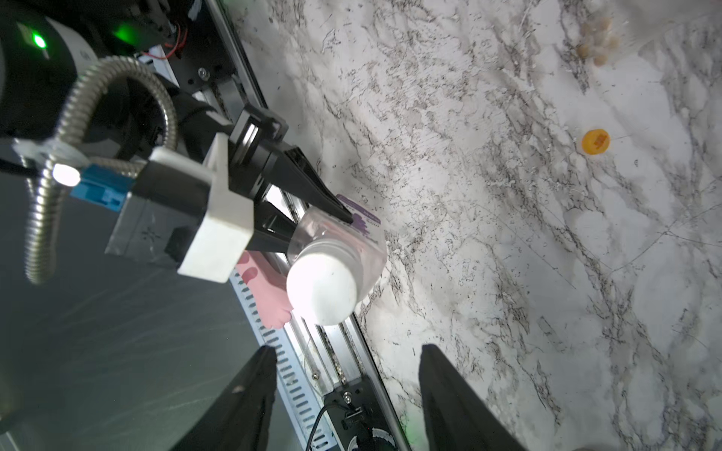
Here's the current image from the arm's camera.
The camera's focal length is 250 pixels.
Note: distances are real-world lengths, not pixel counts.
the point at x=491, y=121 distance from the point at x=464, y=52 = 87 millimetres
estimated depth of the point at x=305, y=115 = 323 millimetres
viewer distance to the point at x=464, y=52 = 319 millimetres
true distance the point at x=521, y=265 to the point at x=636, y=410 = 271 millimetres
